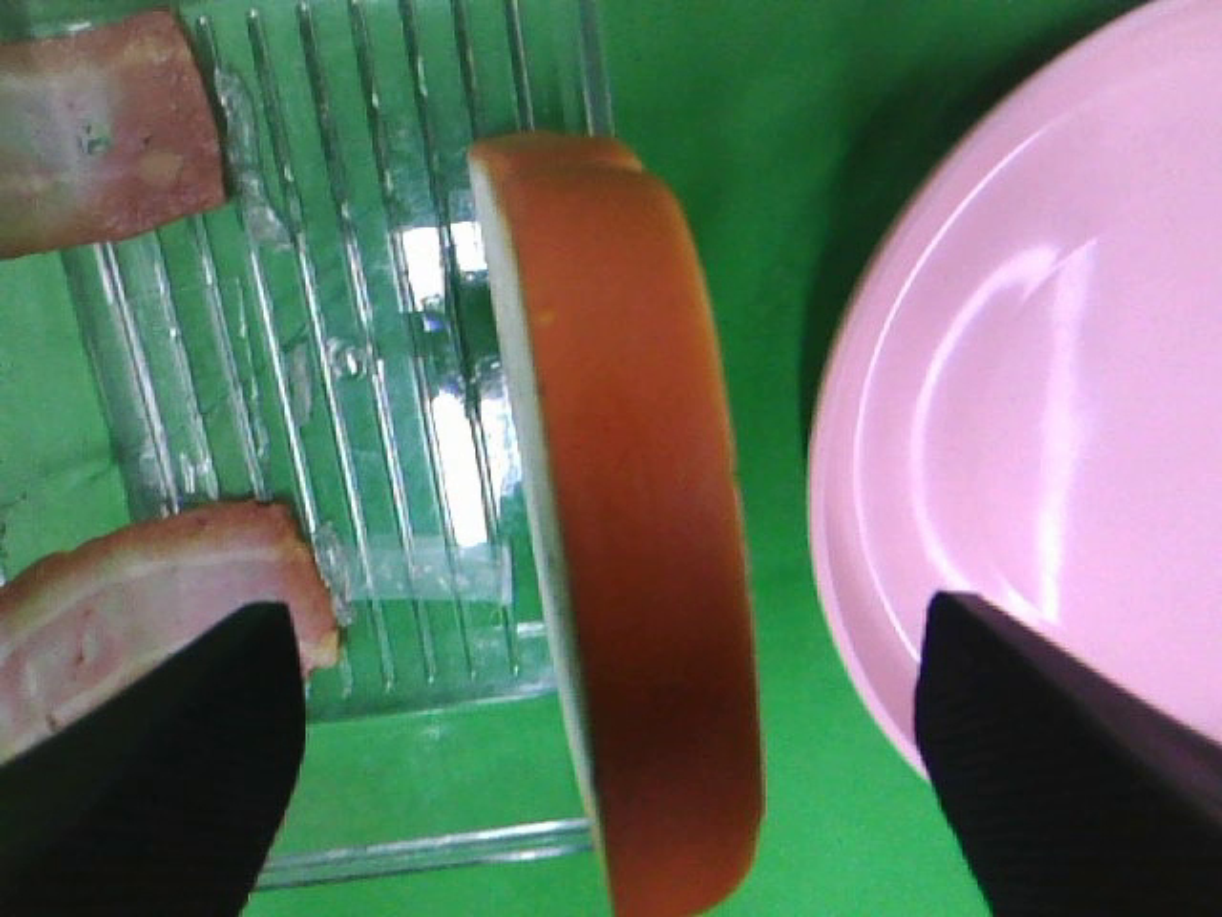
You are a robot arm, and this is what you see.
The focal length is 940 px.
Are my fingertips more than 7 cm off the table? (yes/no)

Yes.

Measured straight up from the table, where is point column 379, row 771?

Relative to the table, the height of point column 379, row 771 is 0.0 cm.

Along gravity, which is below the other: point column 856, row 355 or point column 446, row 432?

The one that's lower is point column 446, row 432.

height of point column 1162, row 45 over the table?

Point column 1162, row 45 is 2.1 cm above the table.

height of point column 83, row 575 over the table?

Point column 83, row 575 is 2.7 cm above the table.

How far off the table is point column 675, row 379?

Point column 675, row 379 is 12.9 cm above the table.

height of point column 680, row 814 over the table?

Point column 680, row 814 is 13.7 cm above the table.

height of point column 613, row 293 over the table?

Relative to the table, the height of point column 613, row 293 is 12.6 cm.

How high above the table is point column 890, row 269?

Relative to the table, the height of point column 890, row 269 is 2.5 cm.

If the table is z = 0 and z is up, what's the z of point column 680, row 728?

Point column 680, row 728 is 13.7 cm above the table.

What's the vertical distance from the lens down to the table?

The camera is 22.0 cm above the table.

